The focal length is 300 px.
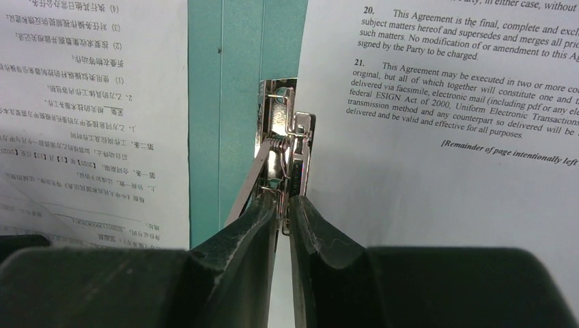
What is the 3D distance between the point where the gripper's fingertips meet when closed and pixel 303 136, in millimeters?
34

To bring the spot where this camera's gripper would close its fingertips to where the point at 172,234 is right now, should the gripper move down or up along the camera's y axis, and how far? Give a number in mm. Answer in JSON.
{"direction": "down", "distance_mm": 26}

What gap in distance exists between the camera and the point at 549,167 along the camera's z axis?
136 mm

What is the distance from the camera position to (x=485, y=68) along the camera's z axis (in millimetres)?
128

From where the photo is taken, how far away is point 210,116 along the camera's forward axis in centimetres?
15.7

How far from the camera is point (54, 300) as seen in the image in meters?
0.031

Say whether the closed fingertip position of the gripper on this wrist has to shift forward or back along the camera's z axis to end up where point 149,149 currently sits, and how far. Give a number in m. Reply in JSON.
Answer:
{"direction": "forward", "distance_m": 0.021}

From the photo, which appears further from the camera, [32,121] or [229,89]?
[32,121]

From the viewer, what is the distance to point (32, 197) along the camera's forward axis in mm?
198

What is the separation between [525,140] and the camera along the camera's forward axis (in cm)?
13.4

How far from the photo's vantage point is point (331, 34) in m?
0.135

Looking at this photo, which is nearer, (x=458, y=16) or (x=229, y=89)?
(x=458, y=16)

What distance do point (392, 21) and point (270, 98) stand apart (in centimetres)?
6.5

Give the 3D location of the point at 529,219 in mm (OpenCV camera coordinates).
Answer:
(120, 28, 145)

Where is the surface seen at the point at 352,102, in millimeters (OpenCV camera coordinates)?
(31, -29, 142)

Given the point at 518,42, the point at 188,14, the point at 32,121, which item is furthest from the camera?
the point at 32,121

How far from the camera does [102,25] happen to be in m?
0.153

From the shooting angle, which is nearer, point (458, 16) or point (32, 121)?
point (458, 16)

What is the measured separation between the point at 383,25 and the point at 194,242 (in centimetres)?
15.9

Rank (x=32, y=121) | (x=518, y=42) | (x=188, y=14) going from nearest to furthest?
(x=518, y=42) < (x=188, y=14) < (x=32, y=121)

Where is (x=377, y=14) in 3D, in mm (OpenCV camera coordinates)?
(40, -65, 129)

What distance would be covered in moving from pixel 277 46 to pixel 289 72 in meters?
0.013

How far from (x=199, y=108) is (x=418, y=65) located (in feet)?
0.358

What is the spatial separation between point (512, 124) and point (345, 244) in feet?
0.352

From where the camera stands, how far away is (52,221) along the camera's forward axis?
0.202 m

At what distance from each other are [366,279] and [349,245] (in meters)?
0.047

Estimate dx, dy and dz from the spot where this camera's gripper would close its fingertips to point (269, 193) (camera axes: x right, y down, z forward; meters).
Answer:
(-0.006, -0.004, -0.008)
